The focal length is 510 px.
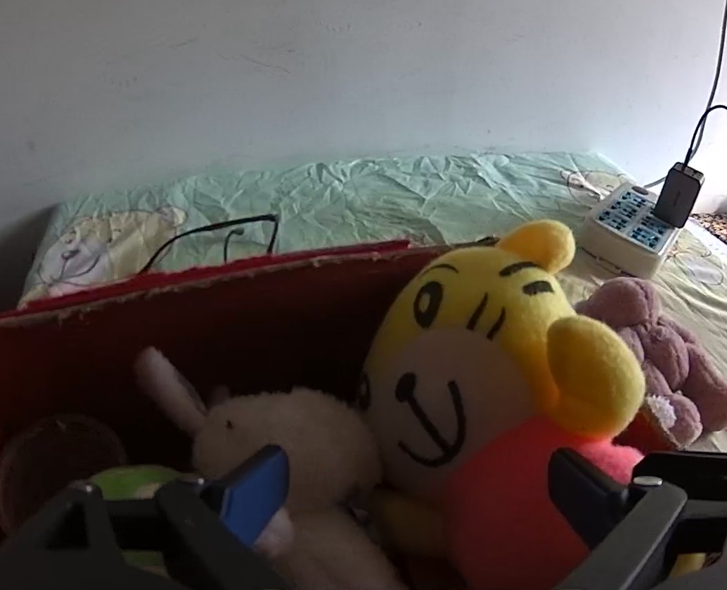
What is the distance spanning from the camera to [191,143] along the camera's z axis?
55.5cm

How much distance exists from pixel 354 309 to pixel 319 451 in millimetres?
95

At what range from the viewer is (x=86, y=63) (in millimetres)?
454

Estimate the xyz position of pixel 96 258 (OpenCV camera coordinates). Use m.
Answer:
(-0.256, -0.038, 0.442)

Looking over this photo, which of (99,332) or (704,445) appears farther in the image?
(704,445)

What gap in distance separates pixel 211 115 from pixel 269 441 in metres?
0.47

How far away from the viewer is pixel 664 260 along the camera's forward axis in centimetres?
48.8

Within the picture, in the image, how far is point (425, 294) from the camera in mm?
206

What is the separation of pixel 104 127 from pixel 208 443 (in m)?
0.47

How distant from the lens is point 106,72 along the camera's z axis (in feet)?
1.54

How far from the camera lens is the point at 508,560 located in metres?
0.15

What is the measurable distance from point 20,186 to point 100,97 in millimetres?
147

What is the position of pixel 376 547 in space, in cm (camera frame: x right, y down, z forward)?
(0.3, 9.0, 16.9)

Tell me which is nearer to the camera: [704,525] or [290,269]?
[704,525]

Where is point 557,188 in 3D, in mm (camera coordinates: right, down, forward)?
(245, -140, 617)

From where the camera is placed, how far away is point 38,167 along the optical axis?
0.50 meters

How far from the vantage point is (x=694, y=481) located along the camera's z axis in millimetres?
109

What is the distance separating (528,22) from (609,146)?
276 mm

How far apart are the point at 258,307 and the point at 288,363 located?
0.04m

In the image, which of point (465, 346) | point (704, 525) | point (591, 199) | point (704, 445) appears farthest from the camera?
point (591, 199)

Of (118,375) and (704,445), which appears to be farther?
(704,445)

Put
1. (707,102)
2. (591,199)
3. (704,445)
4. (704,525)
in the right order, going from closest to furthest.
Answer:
(704,525) < (704,445) < (591,199) < (707,102)

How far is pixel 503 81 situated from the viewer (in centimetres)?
62.3
